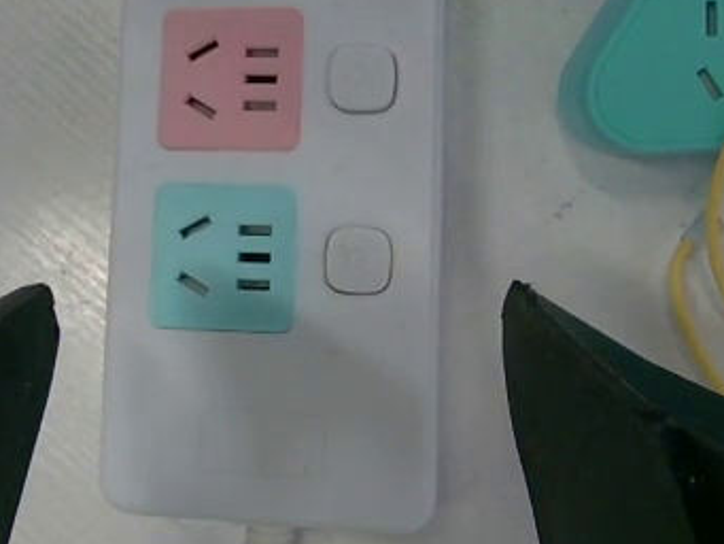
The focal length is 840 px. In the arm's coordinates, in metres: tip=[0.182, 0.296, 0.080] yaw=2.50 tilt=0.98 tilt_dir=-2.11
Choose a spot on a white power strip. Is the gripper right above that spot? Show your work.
White power strip: pixel (270, 396)
Going straight down, the gripper lands at: (309, 304)
Offset right in the image ~ -0.008 m
Offset up in the image ~ -0.021 m
Image right, in the arm's axes = (cos(yaw), sin(yaw)) = (cos(2.50), sin(2.50)) = (-0.801, 0.598)
Image up, in the arm's axes = (-sin(yaw), cos(yaw)) = (-0.598, -0.801)
Move = offset right * image right + offset up * image up = -0.008 * (-0.801, 0.598) + (-0.021) * (-0.598, -0.801) = (0.019, 0.012) m
Goal = tip + move = (0.182, 0.296) + (0.019, 0.012) = (0.201, 0.308) m
Length of the move = sqrt(0.019**2 + 0.012**2) = 0.022 m
Lined up (within 0.02 m)? 0.022 >= 0.02, so no
